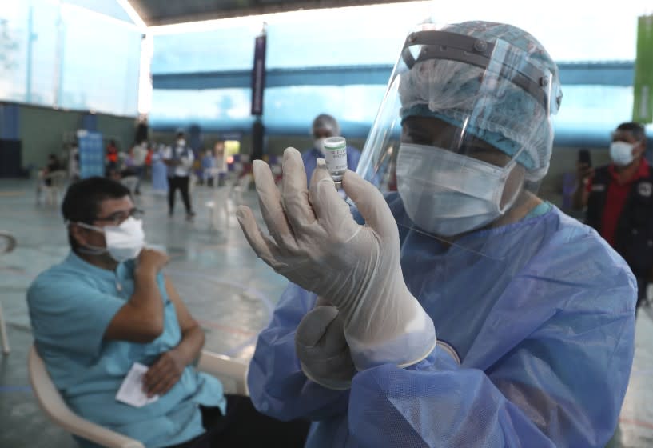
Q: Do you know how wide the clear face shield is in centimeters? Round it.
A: 26
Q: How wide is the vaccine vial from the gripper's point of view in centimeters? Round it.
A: 2
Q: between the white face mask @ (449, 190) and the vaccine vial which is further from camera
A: white face mask
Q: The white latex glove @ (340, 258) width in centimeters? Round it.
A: 11
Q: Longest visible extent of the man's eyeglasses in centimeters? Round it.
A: 12
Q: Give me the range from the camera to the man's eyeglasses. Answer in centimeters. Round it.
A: 164
